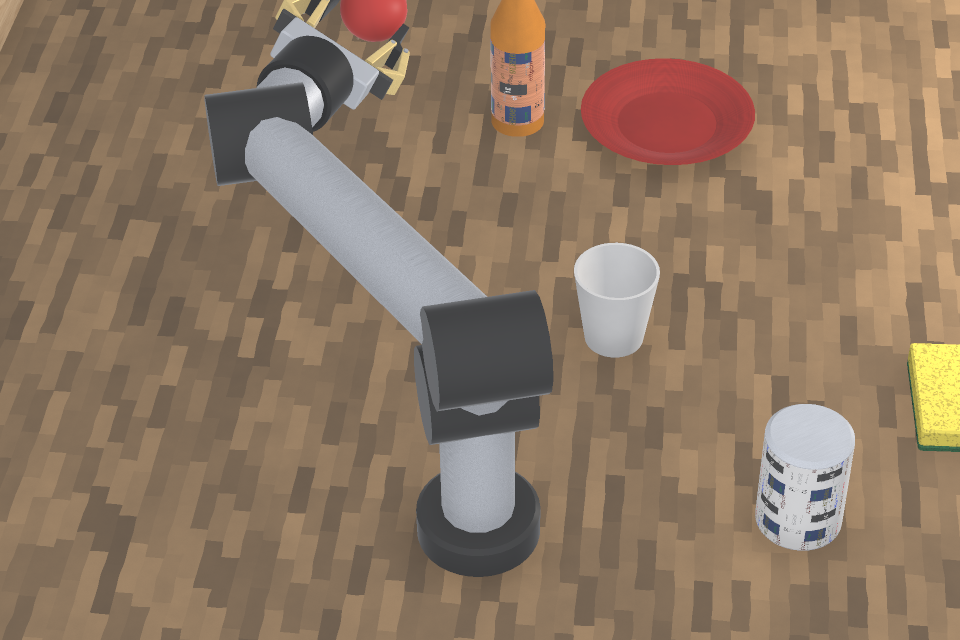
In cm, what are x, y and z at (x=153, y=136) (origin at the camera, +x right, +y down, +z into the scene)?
(-34.3, -19.3, 219.0)

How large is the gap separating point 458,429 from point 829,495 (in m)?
0.32

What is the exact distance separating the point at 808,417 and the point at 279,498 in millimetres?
463

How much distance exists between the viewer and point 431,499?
1768mm

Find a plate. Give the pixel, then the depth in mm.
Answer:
[668,111], 2204 mm

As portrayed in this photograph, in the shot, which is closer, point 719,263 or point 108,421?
point 108,421

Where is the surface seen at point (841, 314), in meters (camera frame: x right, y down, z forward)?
(0.344, -0.005, 1.979)

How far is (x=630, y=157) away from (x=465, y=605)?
588mm

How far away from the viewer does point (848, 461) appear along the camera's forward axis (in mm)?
1708

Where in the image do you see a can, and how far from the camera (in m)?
(804, 476), 1.700 m

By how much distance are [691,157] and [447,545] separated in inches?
23.10

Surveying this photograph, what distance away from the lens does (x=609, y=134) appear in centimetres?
216.5

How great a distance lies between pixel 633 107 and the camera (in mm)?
2210

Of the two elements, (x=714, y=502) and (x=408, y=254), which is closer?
(x=408, y=254)

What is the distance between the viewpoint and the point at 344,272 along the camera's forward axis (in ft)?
6.66

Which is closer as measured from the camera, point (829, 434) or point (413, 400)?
point (829, 434)

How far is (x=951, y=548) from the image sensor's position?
5.798 ft

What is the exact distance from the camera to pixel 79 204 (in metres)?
2.11

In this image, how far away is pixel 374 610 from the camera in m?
1.73
